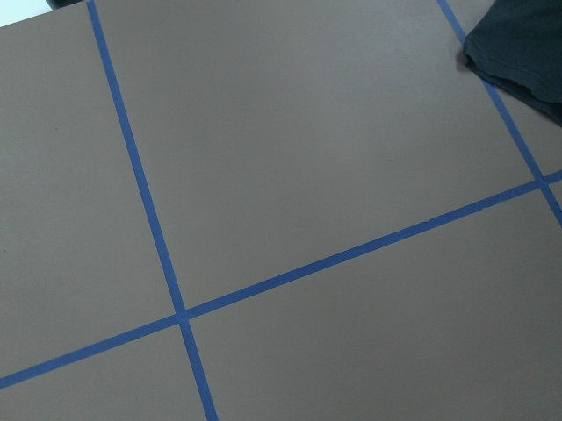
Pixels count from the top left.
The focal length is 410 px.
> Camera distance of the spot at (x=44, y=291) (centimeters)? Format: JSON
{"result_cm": 41.1}
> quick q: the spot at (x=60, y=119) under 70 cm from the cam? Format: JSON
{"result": true}
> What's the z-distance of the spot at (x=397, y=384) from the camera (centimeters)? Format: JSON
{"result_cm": 38.8}
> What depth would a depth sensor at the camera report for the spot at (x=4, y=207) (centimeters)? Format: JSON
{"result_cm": 43.3}
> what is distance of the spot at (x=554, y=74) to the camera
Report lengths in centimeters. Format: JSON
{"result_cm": 46.3}
